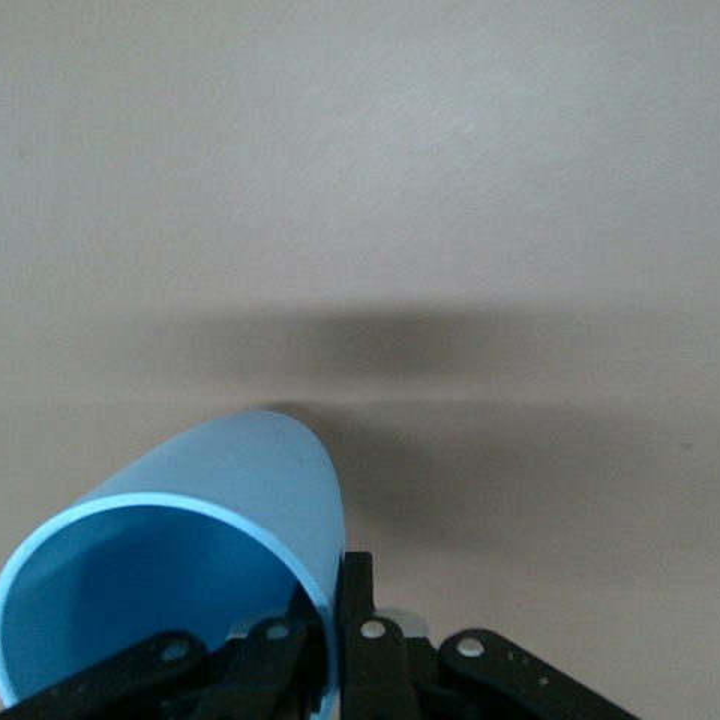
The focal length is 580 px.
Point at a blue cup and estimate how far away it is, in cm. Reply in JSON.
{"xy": [197, 540], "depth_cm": 21.4}
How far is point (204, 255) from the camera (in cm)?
23.4
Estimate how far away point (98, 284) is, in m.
0.240
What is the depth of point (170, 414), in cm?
25.2
